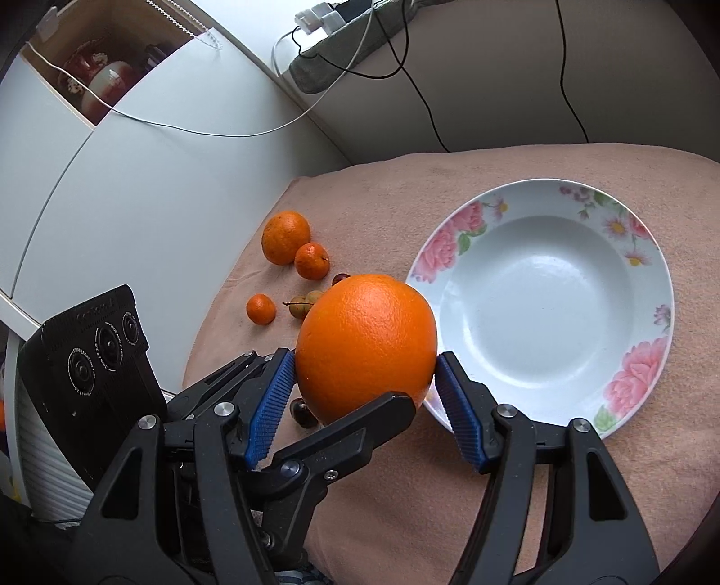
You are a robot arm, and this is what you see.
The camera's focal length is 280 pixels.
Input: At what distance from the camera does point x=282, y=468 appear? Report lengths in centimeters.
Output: Approx. 6.4 cm
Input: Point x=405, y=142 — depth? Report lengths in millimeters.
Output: Approx. 468 mm
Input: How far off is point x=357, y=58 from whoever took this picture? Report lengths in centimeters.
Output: Approx. 32.9 cm
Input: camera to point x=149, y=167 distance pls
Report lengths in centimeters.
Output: Approx. 32.0 cm
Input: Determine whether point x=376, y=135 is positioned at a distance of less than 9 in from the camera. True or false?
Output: False
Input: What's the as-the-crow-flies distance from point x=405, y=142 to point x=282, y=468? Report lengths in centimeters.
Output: Approx. 52.5 cm
